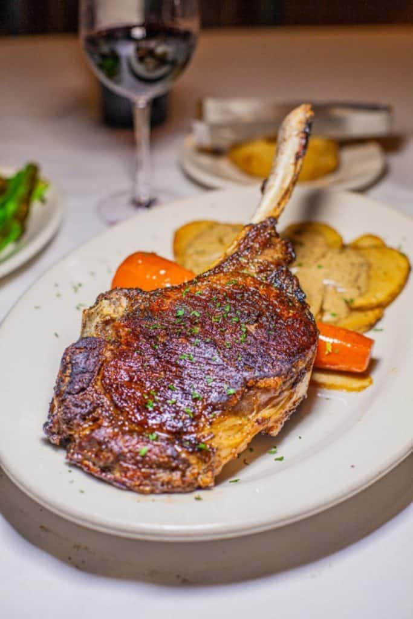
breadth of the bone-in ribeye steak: 0.109 metres
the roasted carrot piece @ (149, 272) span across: 0.022 metres
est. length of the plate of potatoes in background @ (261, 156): 0.156 metres
